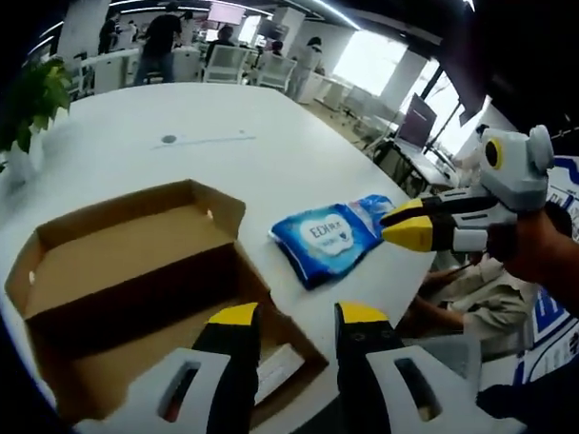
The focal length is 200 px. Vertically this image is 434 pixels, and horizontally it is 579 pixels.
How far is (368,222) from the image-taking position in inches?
15.12

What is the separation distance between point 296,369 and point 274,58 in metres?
3.19

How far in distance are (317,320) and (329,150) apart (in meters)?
0.55

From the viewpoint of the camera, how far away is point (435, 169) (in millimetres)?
804

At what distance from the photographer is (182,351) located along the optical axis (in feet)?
0.16

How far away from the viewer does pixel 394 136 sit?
2.362 feet

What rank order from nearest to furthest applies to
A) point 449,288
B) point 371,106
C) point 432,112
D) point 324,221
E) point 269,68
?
point 324,221 → point 449,288 → point 432,112 → point 269,68 → point 371,106

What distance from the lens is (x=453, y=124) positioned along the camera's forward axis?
2759mm

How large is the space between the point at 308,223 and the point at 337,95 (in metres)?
4.60

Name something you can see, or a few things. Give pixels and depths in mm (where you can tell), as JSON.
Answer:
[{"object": "blue wet-wipe pack", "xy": [331, 236], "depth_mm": 325}, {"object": "shoe box", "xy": [129, 274]}]

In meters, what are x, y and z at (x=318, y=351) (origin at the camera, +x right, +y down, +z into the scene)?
(0.024, 0.119, 0.146)

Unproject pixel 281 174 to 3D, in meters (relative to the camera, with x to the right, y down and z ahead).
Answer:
(-0.019, -0.097, 0.454)

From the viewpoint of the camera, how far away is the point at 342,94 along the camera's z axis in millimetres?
3809

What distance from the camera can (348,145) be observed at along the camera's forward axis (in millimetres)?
767

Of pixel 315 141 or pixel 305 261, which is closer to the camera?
pixel 305 261

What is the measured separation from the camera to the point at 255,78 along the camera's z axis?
8.085 ft

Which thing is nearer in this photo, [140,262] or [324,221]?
[140,262]

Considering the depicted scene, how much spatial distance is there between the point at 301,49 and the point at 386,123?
2.06m
